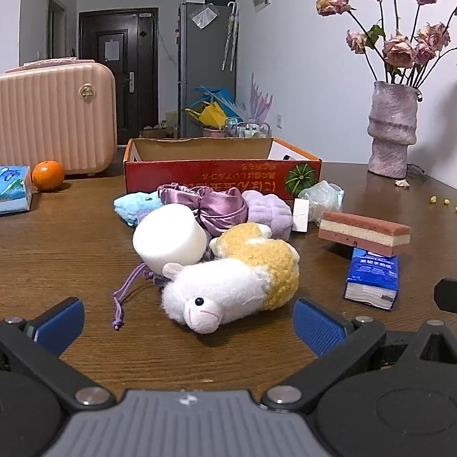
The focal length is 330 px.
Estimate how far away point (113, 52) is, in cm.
425.0
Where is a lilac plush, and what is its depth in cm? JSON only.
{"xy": [268, 210], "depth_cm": 37.5}
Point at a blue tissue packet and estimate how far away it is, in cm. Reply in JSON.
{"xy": [372, 275], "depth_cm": 27.3}
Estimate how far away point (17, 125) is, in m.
0.581
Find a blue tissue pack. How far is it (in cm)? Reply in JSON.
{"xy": [2, 190], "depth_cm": 45.1}
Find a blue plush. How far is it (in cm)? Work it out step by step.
Pixel: (134, 206)
Opposite edges: (120, 216), (151, 193)
Span in pixels = sqrt((151 - 120)**2 + (216 - 193)**2) = 39 px
Actual span ~ 5.0 cm
Distance from the camera = focal length * actual span / span in pixels = 330 * 5.0 / 39 = 42.3 cm
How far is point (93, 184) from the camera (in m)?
0.606
